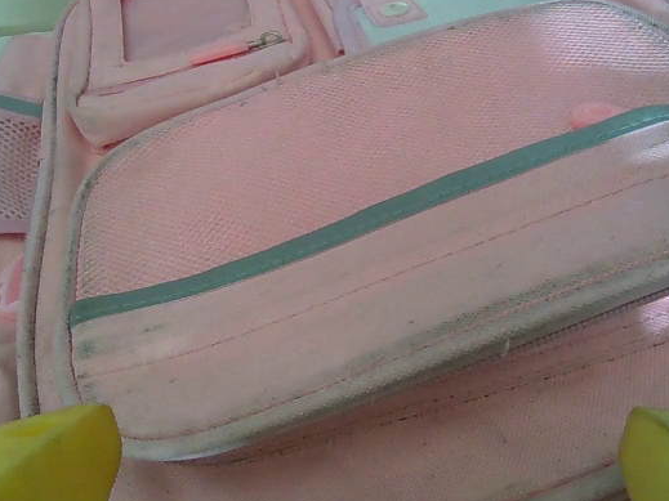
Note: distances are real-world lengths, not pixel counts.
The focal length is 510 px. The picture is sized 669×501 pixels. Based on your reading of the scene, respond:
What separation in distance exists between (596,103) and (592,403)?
9.4 cm

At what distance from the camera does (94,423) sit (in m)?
0.090

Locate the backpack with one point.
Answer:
(391, 238)

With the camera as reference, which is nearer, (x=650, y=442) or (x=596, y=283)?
(x=650, y=442)

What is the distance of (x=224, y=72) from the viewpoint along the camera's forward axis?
22.7 centimetres

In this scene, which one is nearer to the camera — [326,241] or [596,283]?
[596,283]

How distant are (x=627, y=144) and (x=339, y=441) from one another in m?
0.118

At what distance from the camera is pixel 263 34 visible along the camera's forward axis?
0.239 meters

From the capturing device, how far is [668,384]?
0.137 metres

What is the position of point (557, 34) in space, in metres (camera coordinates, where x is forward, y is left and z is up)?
(0.184, -0.084, 0.082)

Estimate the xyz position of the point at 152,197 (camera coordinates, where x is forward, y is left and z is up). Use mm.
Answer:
(179, 63, 18)

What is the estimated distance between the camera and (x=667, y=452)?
78 millimetres

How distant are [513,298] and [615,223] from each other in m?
0.035

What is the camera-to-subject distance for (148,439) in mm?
124

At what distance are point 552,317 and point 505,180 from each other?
0.044 meters

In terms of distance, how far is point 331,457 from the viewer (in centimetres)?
14.0

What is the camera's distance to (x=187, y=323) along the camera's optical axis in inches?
5.62

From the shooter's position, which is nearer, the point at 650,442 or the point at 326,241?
the point at 650,442
